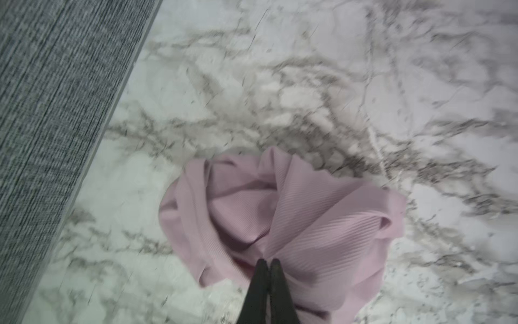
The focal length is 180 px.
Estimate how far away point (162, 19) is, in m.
0.294
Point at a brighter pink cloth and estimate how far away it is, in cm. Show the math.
Position in the image: (245, 208)
Edges: (167, 190), (382, 269)
Span in the image = √((382 - 167)² + (269 - 190)²) = 229 px
Physical span ≈ 24.4 cm
Depth = focal length × physical span / span in the image = 180 × 24.4 / 229 = 19.2 cm
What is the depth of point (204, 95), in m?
0.262
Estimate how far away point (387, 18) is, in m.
0.264
